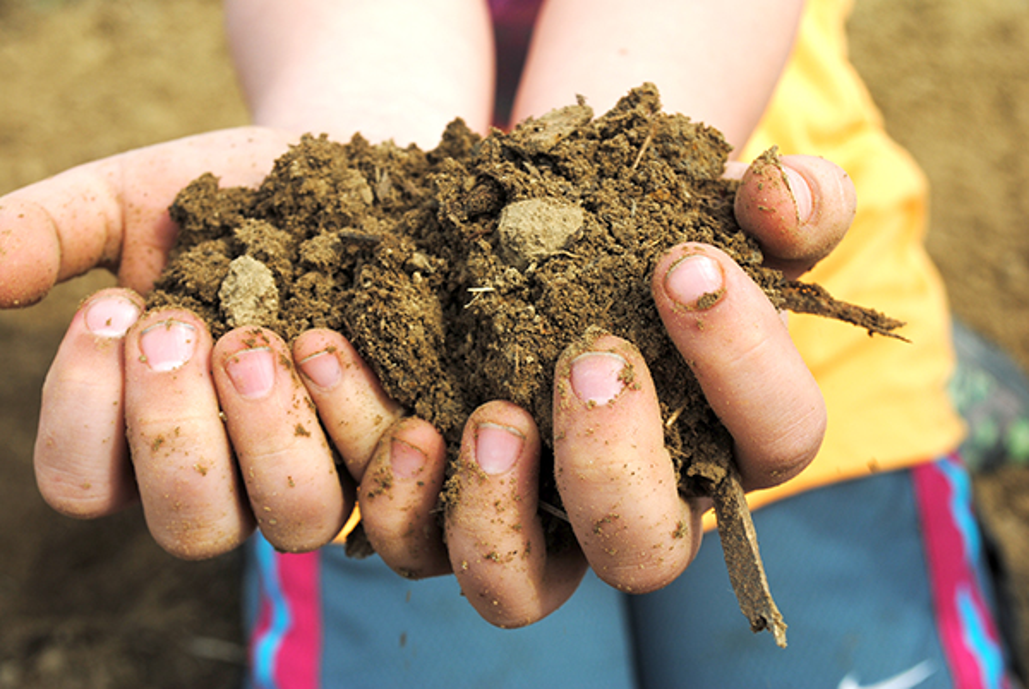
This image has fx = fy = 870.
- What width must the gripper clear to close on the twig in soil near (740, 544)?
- 0.005 metres
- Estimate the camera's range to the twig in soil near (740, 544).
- 0.130 metres
